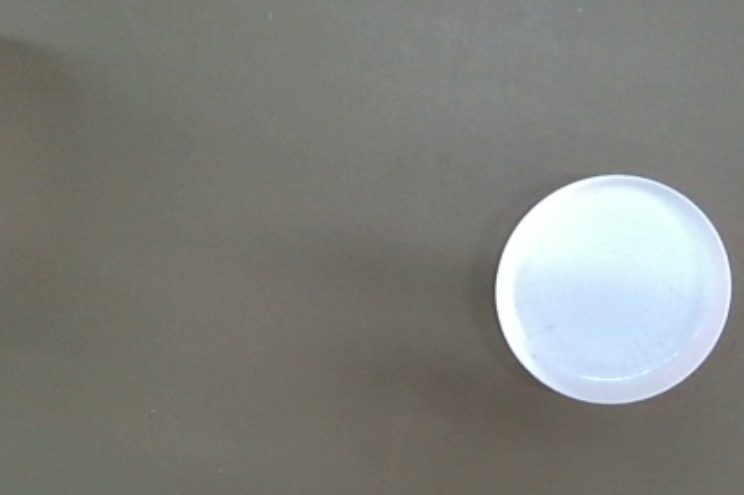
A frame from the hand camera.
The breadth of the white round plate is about 0.187 meters.
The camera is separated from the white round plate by 0.569 meters.
